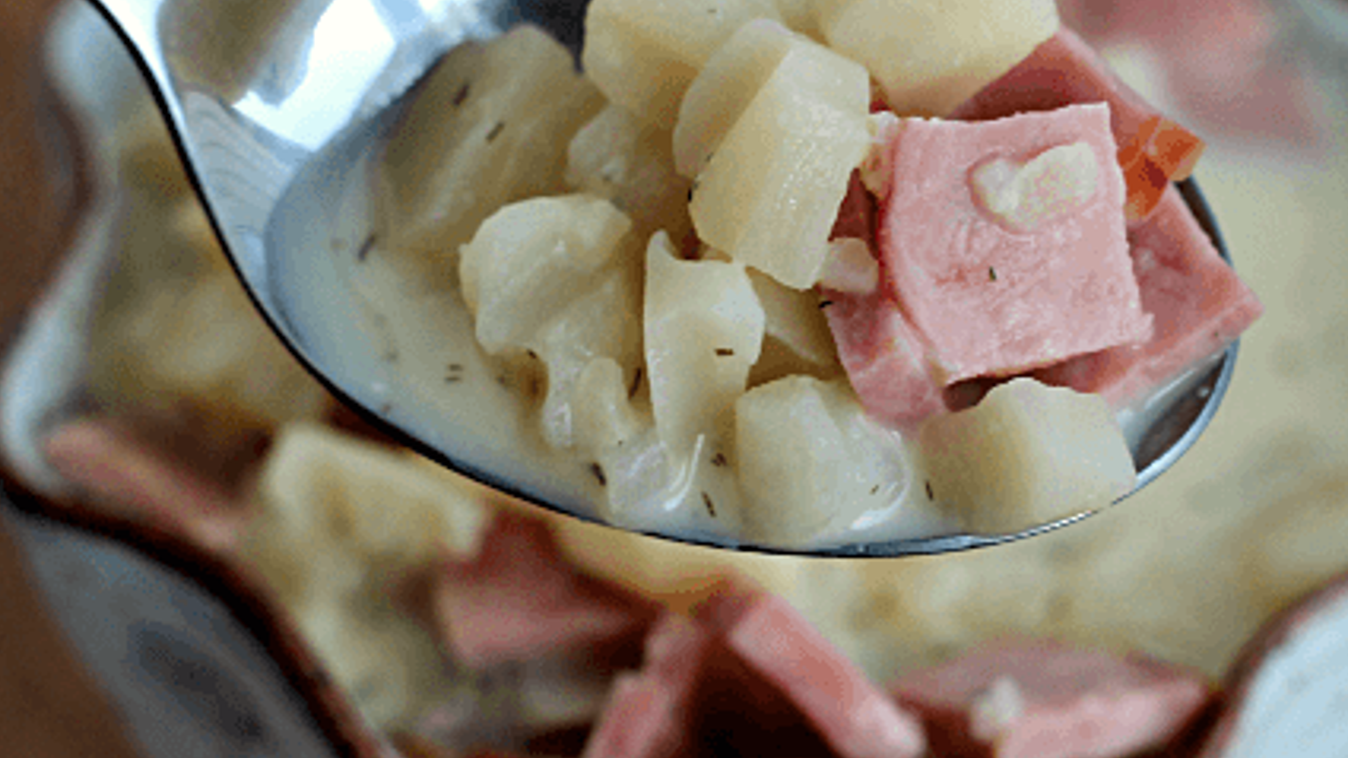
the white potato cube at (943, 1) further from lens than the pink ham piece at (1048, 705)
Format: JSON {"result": false}
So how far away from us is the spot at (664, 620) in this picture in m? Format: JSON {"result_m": 0.192}
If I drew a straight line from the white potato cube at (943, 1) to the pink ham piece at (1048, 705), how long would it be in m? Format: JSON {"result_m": 0.062}
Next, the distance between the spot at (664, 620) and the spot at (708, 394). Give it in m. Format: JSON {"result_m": 0.041}
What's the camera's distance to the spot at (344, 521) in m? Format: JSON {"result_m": 0.202}
